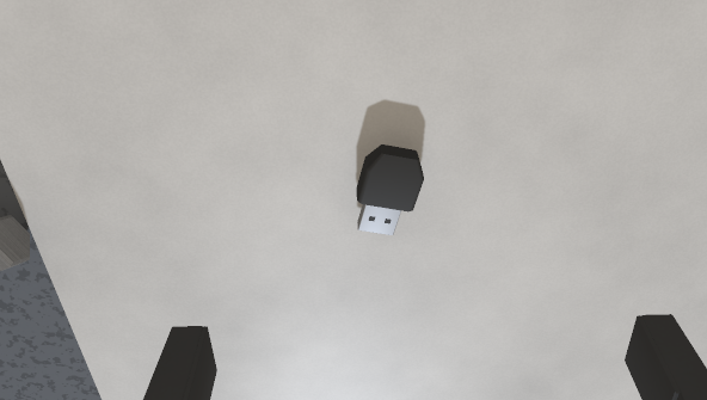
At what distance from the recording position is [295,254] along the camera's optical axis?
0.223 meters

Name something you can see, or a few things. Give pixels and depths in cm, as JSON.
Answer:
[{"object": "plug", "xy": [387, 188], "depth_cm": 19.6}]

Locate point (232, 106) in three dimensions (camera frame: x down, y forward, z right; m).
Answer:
(-0.027, 0.188, -0.035)

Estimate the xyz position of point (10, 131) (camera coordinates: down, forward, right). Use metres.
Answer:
(-0.020, 0.190, -0.101)

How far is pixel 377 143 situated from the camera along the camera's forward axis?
0.646 feet

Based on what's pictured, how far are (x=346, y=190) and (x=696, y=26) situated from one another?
0.373 feet

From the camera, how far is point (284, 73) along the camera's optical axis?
7.16 inches

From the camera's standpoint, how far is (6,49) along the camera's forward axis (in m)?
0.175

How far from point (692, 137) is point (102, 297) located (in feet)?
0.677

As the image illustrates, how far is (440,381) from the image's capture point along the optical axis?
0.874ft

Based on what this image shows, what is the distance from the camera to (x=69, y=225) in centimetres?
21.1

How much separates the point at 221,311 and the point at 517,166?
118 mm

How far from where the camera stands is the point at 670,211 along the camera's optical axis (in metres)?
0.218

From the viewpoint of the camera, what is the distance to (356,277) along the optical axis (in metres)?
0.230
